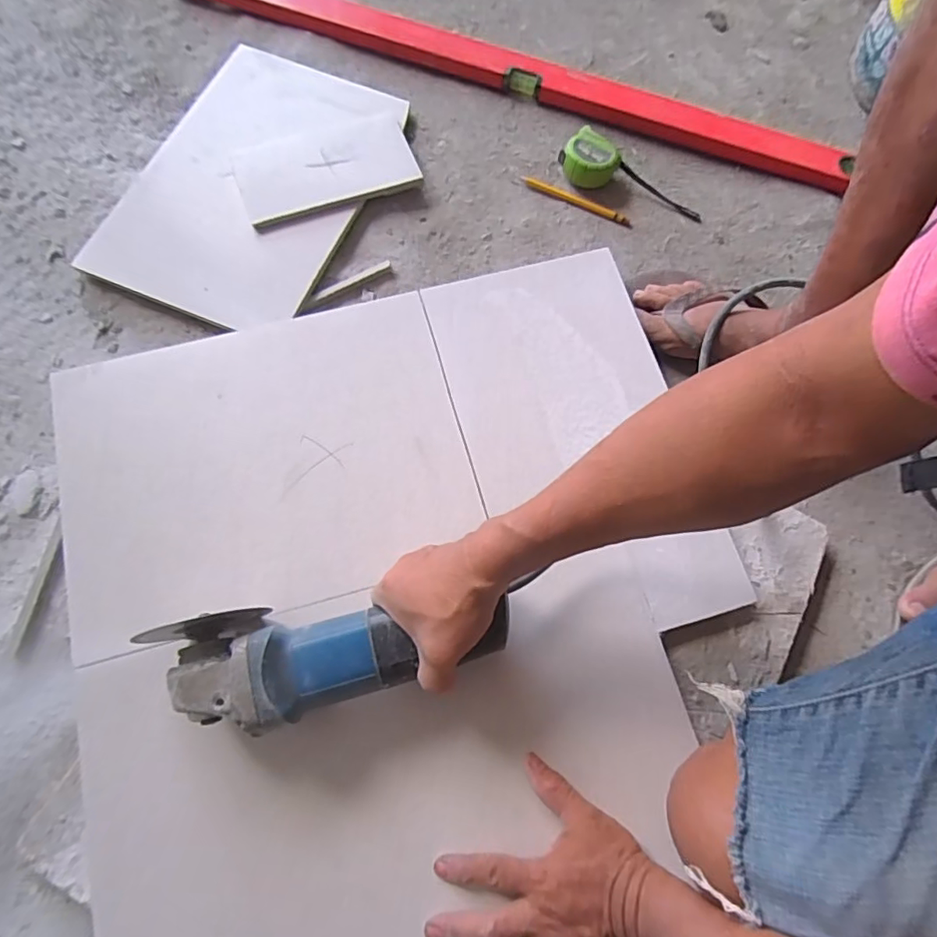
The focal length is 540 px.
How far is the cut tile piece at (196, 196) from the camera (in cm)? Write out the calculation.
Edges: (312, 68), (170, 308)
True span ≈ 32.4 cm
Apparent span = √((312 − 170)² + (308 − 68)²) = 279 px
Distance = focal length × true span ÷ apparent span = 540 × 32.4 ÷ 279 = 62.7 cm
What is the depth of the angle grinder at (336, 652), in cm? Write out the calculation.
Edges: (130, 639), (532, 581)
True span ≈ 31.8 cm
Apparent span = √((532 − 130)² + (639 − 581)²) = 406 px
Distance = focal length × true span ÷ apparent span = 540 × 31.8 ÷ 406 = 42.3 cm
